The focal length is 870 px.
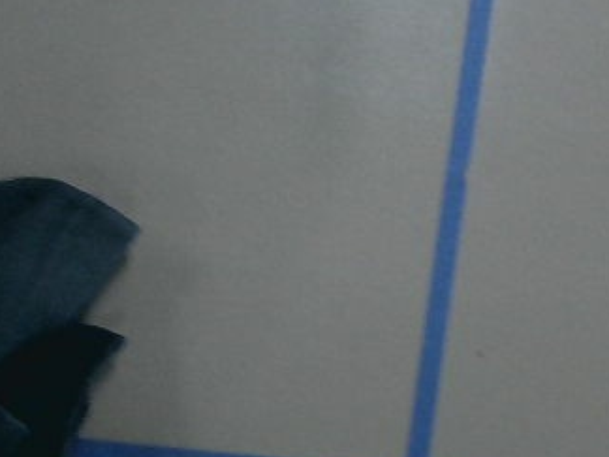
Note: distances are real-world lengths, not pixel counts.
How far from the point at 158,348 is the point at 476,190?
148 millimetres

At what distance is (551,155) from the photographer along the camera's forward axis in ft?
1.22

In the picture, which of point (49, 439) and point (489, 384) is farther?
point (489, 384)

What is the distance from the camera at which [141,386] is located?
34.9cm

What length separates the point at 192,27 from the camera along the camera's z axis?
0.36 metres

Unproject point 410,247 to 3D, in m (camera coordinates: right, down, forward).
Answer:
(0.045, 0.008, 0.364)

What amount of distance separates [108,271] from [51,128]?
0.203ft

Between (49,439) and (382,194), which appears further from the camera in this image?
(382,194)

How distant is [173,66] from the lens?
1.185 feet

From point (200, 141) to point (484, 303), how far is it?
13.7 cm

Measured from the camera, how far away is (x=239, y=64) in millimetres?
364

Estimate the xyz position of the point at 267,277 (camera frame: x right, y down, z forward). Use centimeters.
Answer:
(-1.5, 2.0, 35.7)

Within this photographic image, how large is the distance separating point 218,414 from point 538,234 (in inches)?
6.07

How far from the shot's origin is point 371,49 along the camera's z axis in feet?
1.21

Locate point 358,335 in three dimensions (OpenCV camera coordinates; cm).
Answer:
(2.2, 4.4, 35.9)

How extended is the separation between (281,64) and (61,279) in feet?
0.41

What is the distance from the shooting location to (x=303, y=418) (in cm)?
35.4

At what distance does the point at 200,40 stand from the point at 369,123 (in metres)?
0.08

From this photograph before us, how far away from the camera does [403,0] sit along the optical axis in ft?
1.22

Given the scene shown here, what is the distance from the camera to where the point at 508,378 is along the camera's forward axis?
14.28 inches
